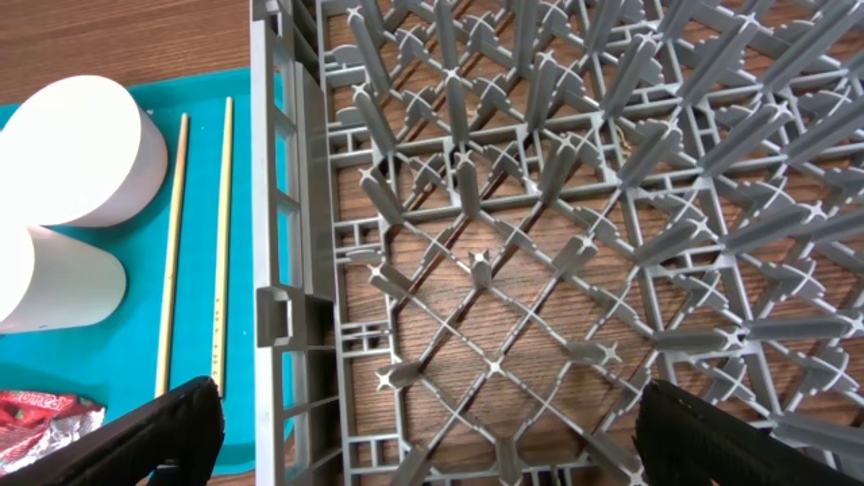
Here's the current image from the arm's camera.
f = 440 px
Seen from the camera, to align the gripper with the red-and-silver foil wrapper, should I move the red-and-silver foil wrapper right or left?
right
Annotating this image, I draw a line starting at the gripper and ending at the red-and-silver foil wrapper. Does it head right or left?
left
